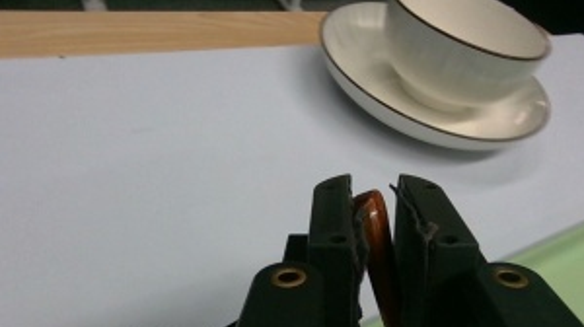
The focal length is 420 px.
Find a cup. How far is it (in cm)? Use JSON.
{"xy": [468, 47], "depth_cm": 24.5}
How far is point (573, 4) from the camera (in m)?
1.063
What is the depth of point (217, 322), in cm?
17.1
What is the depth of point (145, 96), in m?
0.252
